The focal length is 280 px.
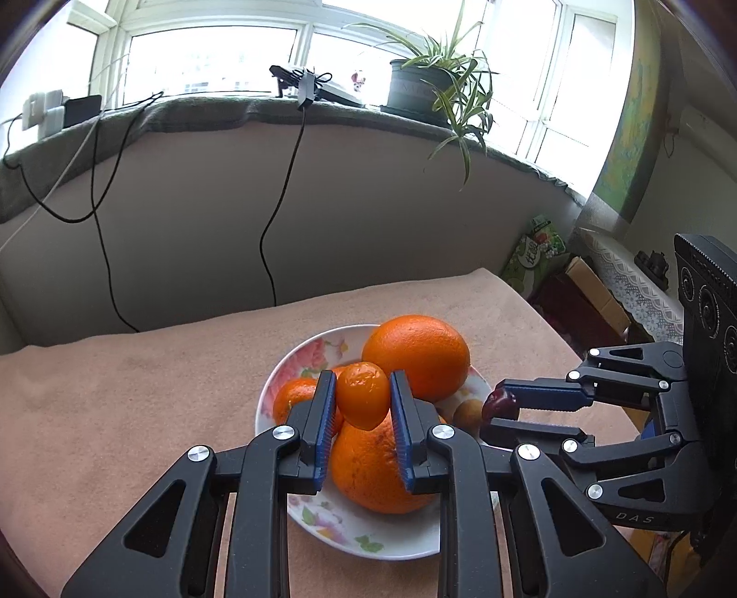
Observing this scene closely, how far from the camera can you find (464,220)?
0.552 metres

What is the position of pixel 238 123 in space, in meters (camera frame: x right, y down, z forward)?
(-0.141, -0.206, 0.250)

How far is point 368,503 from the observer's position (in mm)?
125

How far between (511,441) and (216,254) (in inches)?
14.76

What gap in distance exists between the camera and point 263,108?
0.254 m

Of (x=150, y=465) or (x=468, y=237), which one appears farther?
(x=468, y=237)

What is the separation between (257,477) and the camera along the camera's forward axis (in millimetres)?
59

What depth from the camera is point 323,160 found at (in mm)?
336

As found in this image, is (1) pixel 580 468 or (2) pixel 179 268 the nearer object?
(1) pixel 580 468

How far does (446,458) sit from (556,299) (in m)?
0.811

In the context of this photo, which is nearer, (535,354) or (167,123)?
(167,123)

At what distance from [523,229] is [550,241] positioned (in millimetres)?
88

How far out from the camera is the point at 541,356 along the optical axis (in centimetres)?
30.2

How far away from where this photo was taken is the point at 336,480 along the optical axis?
136 mm

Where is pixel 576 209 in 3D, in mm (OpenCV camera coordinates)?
(803, -361, 801)

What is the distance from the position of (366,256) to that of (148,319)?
0.374 metres

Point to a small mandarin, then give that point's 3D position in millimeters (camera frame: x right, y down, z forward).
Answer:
(363, 394), at (0, 35, 108)

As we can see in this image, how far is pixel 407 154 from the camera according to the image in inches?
15.35
